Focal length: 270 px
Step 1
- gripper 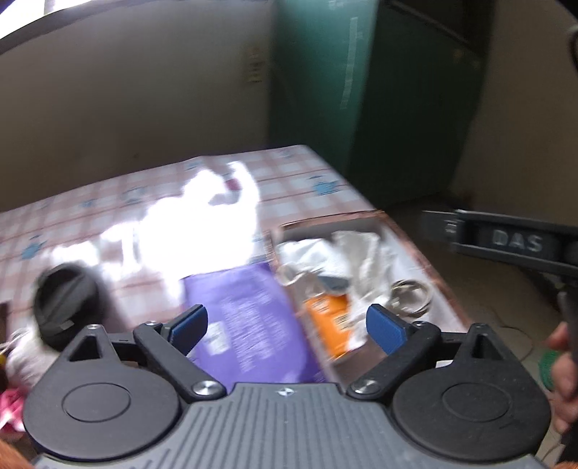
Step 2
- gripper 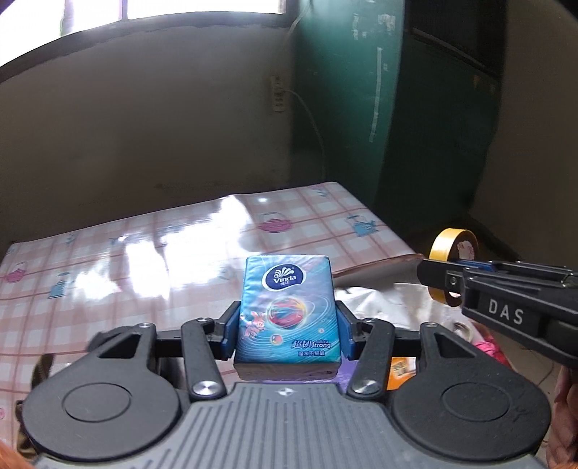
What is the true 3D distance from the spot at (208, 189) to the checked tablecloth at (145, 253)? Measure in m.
Approximately 0.757 m.
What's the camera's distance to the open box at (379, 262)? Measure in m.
Approximately 0.384 m.
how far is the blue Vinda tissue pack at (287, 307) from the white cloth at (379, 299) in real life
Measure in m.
Approximately 0.202 m.
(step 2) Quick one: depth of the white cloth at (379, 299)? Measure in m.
Approximately 0.297 m.
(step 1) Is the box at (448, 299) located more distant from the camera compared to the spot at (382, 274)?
Yes.
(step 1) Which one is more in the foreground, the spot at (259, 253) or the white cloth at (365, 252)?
The white cloth at (365, 252).
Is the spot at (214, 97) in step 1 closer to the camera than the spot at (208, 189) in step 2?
Yes.
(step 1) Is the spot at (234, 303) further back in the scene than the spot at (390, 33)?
No.
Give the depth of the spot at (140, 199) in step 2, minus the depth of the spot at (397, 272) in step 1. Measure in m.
0.634 m.
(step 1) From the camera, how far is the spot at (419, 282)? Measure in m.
Approximately 0.316 m.
